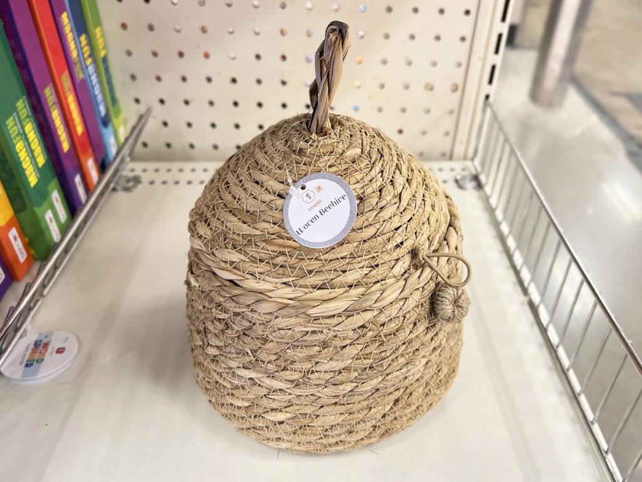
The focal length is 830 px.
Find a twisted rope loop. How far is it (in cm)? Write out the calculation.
Position in the image: (326, 75)
Endpoints: (315, 133), (338, 22)
Size in pixels = √((338 − 315)² + (133 − 22)²) = 113 px
Actual size ≈ 6.9 cm
Distance = focal length × actual size ÷ size in pixels = 830 × 6.9 ÷ 113 = 50.7 cm
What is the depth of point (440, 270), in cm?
54.4
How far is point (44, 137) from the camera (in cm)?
71.8
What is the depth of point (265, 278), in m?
0.52
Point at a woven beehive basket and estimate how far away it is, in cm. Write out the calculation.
Position in the image: (330, 299)
Endpoints: (321, 450), (330, 26)
Size in pixels = √((330 − 321)² + (450 − 26)²) = 424 px
Actual size ≈ 27.8 cm
Distance = focal length × actual size ÷ size in pixels = 830 × 27.8 ÷ 424 = 54.4 cm
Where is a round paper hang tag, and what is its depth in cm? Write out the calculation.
Position in the image: (320, 210)
Endpoints: (297, 241), (342, 179)
Size in pixels = √((342 − 297)² + (241 − 179)²) = 77 px
Actual size ≈ 4.8 cm
Distance = focal length × actual size ÷ size in pixels = 830 × 4.8 ÷ 77 = 51.7 cm
